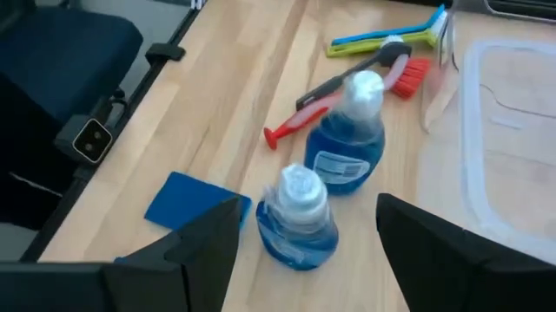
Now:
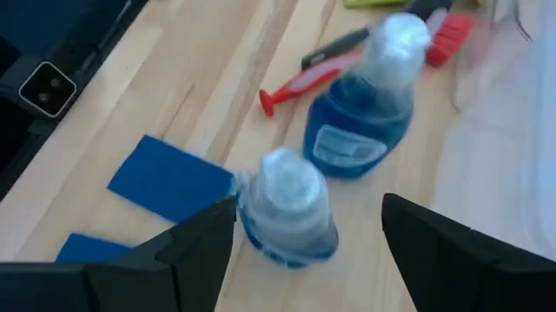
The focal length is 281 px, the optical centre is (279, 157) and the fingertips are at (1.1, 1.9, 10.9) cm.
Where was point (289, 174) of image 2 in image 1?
[301, 176]
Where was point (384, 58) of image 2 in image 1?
[356, 100]
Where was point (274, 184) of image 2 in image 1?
[291, 182]
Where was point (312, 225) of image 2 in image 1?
[318, 214]
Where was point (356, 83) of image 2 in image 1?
[339, 118]
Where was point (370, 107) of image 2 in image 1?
[352, 134]
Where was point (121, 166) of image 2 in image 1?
[154, 199]
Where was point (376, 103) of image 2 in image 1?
[355, 131]
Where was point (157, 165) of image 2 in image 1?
[185, 195]
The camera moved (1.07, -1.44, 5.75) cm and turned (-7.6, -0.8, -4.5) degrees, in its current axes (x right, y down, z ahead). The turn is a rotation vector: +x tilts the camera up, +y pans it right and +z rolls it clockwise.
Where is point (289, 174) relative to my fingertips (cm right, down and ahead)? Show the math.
Same point in image 1: (301, 176)
Lens distortion: small
Corrected for the turn = (301, 176) rotated by (7.6, 0.8, 4.5) degrees = (305, 141)
Disparity in y = 141 − 174 = -33 px
Pixels from centre = 141 − 157 = -16 px
Depth = (focal length × move down − pixels from centre × move ahead) ÷ disparity = (281 × (-1.44) − (-16) × 5.75) ÷ (-33) = (-404.64 − (-92)) ÷ (-33) = -312.64 ÷ (-33) = 9.5 cm
Right of the camera = (x − centre x) × depth ÷ focal length = (289 − 279) × 9.5 ÷ 281 = 0.3 cm
Down from the camera = (y − centre y) × depth ÷ focal length = (174 − 157) × 9.5 ÷ 281 = 0.6 cm
From the fingertips = (right, down, depth) − fingertips = (0.3, 0.6, 9.5) − (1.1, 1.9, 10.9) = (-0.8, -1.3, -1.4) cm
Between the fingers? maybe
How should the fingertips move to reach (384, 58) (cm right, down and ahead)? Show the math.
Same point in image 1: (356, 100)
Lens distortion: small
Corrected for the turn = (356, 100) rotated by (7.6, 0.8, 4.5) degrees = (369, 66)
Disparity in x = 369 − 384 = -15 px
Pixels from centre = 369 − 279 = 90 px
Depth = (focal length × move right − pixels from centre × move ahead) ÷ disparity = (281 × 1.07 − 90 × 5.75) ÷ (-15) = (300.67 − 517.5) ÷ (-15) = -216.83 ÷ (-15) = 14.5 cm
Right of the camera = (x − centre x) × depth ÷ focal length = (384 − 279) × 14.5 ÷ 281 = 5.4 cm
Down from the camera = (y − centre y) × depth ÷ focal length = (58 − 157) × 14.5 ÷ 281 = -5.1 cm
From the fingertips = (right, down, depth) − fingertips = (5.4, -5.1, 14.5) − (1.1, 1.9, 10.9) = (4.3, -7.0, 3.6) cm
Between the fingers? no
